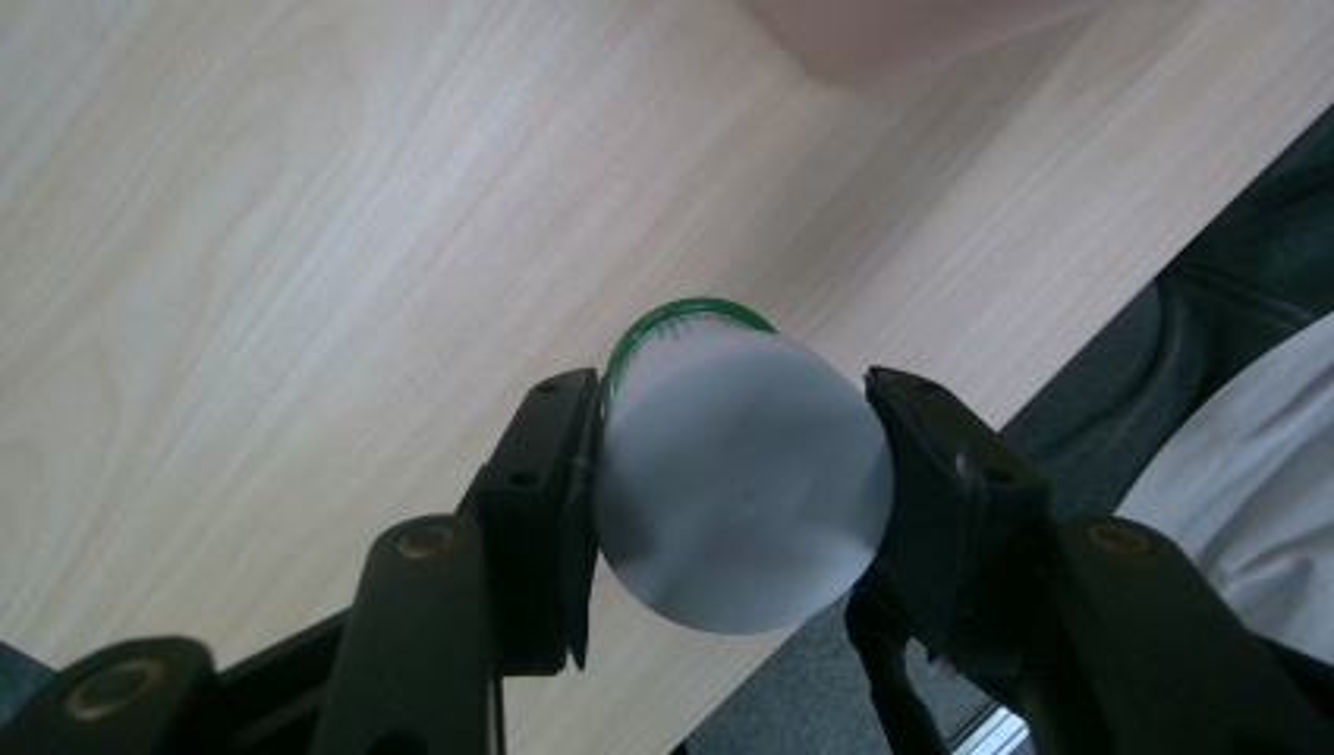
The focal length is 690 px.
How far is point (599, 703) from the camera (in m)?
0.272
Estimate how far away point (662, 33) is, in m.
0.208
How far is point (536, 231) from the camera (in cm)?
21.9
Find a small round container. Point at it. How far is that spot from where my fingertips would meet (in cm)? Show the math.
Where the fingertips would meet: at (725, 423), depth ≈ 11.4 cm
Small round container: at (744, 495), depth ≈ 8.8 cm
Forward = object depth - fingertip depth = 8.8 - 11.4 = -2.6 cm
Right of the fingertips ≈ 0.0 cm
Down from the fingertips ≈ 0.8 cm
Total distance = √(forward² + right² + down²) = √((-2.6)² + 0.0² + 0.8²) = 2.7 cm
